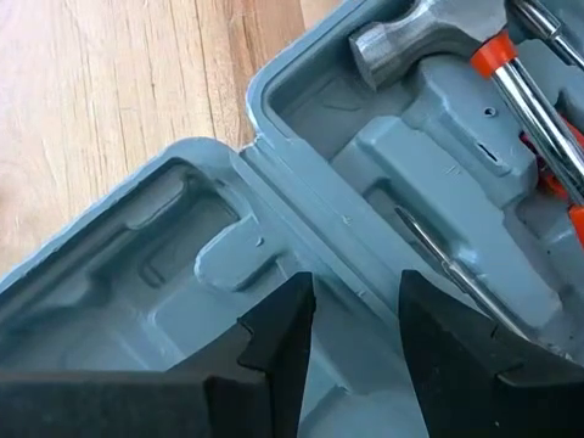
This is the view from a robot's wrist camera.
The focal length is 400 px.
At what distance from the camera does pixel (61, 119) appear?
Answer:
126 mm
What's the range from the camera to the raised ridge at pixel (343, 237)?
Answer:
103 mm
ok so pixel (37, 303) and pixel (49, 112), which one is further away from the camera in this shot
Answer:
Pixel (49, 112)
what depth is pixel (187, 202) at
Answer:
114 mm
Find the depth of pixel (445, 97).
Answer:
117 mm
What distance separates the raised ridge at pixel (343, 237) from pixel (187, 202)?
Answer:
45 mm
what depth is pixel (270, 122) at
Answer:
107 mm
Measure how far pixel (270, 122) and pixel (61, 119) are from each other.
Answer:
68 mm
